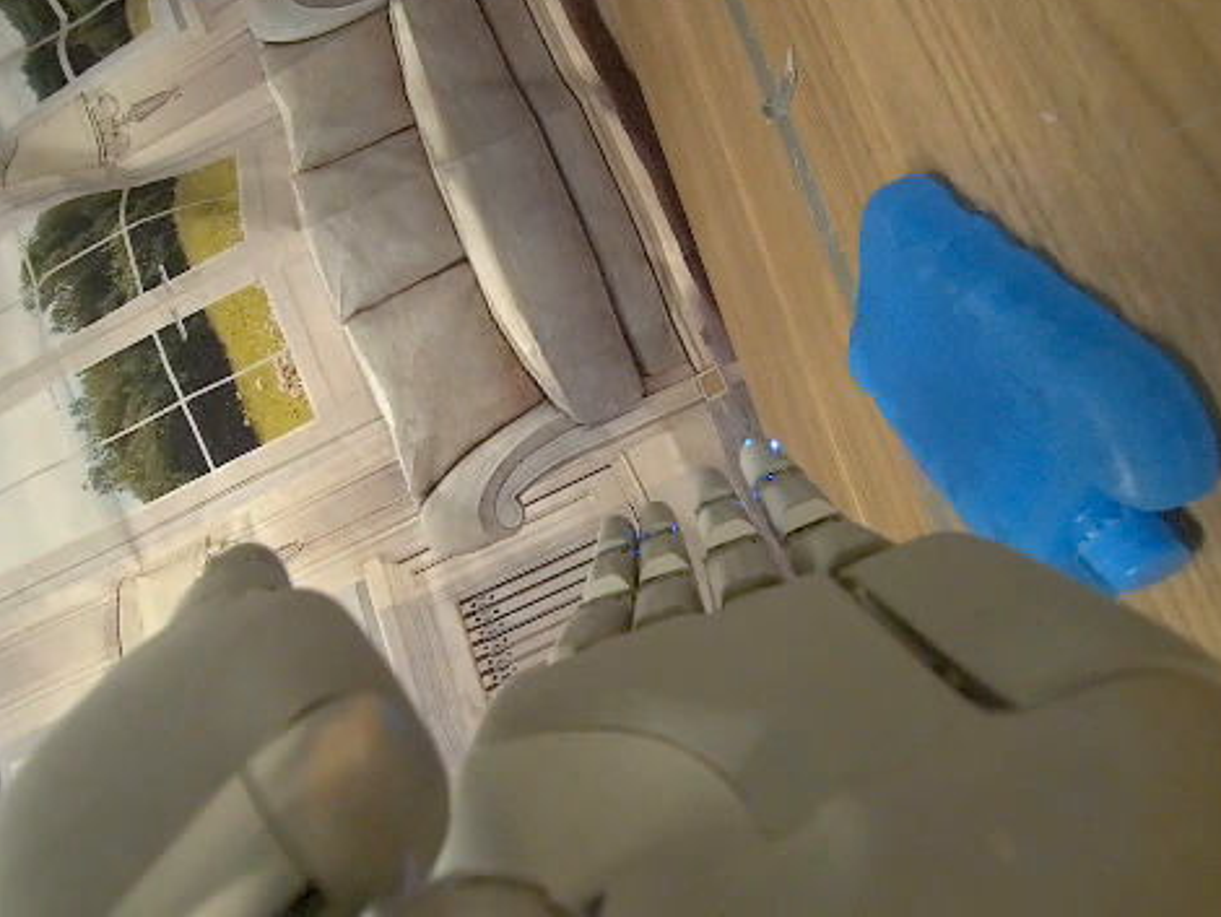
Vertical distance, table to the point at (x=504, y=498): 25.6 cm.
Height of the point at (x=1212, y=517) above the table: 0.0 cm.
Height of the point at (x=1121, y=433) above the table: 1.9 cm.
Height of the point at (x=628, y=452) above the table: 12.6 cm.
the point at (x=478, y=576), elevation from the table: 29.9 cm.
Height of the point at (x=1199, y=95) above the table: 0.0 cm.
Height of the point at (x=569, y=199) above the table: 10.6 cm.
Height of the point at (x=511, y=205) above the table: 16.6 cm.
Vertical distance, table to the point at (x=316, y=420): 42.8 cm.
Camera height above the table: 13.6 cm.
